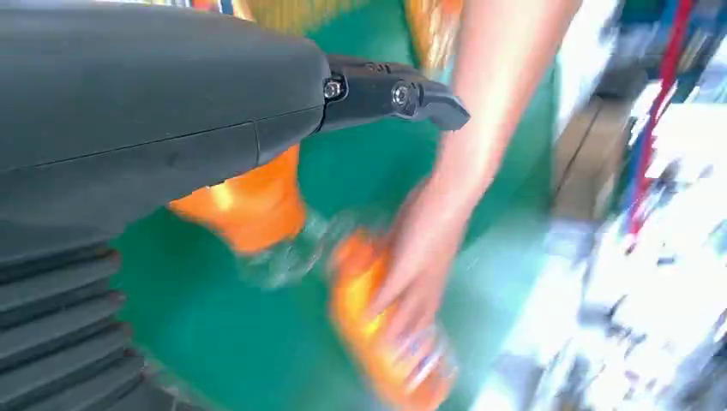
Between the spot at 303,288 and the spot at 438,75, the object deeper in the scene is the spot at 438,75.
Between the spot at 447,300 and the spot at 438,69, the object deeper in the scene is the spot at 447,300.
Between the spot at 326,300 and the spot at 422,132, the object deeper in the scene is the spot at 422,132.
The distance from the spot at 303,288 to the spot at 438,69 is 26 centimeters.
From the viewpoint of this photo, the spot at 351,372 is 41 centimeters away.
The distance from the spot at 326,300 to the spot at 447,300 is 27 centimeters.
The vector from the spot at 351,372 to the spot at 422,132 has a length of 28 centimeters.
